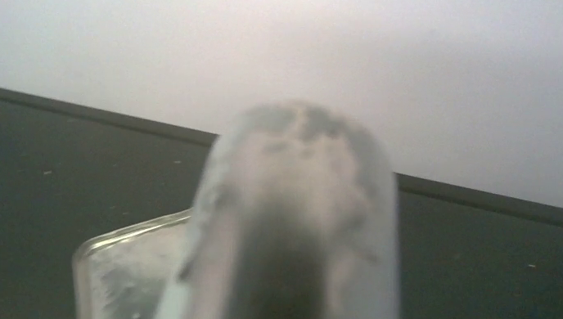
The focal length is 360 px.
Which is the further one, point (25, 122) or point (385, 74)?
point (25, 122)

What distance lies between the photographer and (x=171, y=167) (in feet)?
1.499

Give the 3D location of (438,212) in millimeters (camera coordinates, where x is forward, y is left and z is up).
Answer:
(416, -179, -61)

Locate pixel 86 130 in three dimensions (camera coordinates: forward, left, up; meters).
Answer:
(0.499, 0.285, 0.042)

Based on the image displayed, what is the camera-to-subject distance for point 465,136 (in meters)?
0.402

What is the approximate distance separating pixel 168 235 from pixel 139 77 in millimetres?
222

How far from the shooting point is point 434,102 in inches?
14.92

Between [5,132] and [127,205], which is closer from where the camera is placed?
[127,205]

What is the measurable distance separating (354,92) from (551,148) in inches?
8.31

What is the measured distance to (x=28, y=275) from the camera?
36.3cm

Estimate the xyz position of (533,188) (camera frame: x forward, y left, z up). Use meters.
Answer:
(0.435, -0.298, -0.035)

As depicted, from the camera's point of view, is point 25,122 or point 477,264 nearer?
point 477,264

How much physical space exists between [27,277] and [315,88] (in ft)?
1.237

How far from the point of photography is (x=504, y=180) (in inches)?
17.24

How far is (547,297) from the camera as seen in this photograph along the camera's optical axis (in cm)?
35.8

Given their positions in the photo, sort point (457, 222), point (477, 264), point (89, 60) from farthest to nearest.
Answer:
1. point (89, 60)
2. point (457, 222)
3. point (477, 264)

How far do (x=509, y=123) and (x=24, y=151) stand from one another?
603 millimetres

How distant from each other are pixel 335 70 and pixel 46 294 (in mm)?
384

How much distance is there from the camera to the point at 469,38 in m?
0.317

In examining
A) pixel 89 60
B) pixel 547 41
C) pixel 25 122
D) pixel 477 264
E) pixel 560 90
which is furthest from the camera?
pixel 25 122

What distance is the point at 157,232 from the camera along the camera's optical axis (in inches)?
15.43

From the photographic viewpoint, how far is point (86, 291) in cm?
34.7

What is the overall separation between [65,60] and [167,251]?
318 mm
